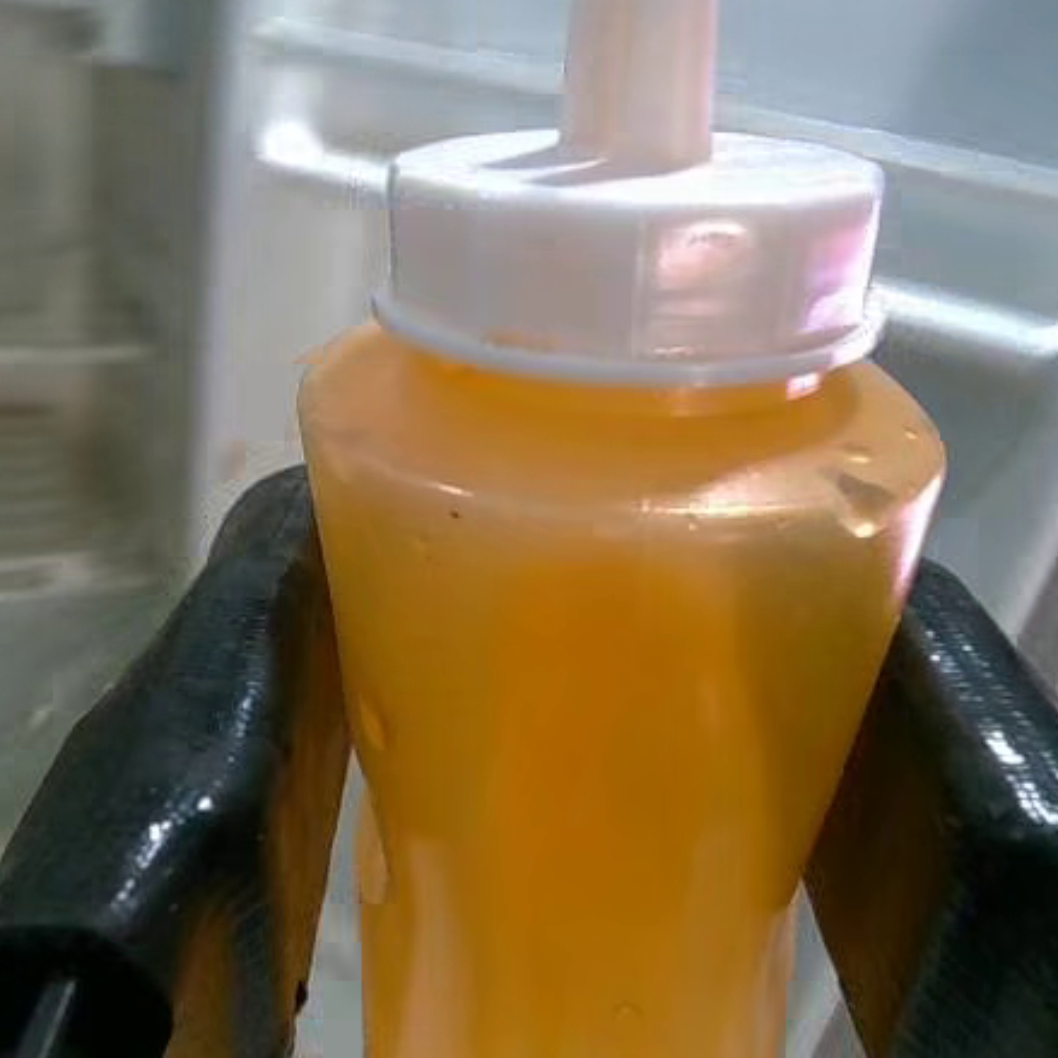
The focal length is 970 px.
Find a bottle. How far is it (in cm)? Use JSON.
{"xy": [625, 480], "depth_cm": 5.8}
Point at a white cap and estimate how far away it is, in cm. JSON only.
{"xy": [630, 244], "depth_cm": 5.8}
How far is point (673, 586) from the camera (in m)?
0.058
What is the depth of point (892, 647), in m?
0.069
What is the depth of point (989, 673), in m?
0.065
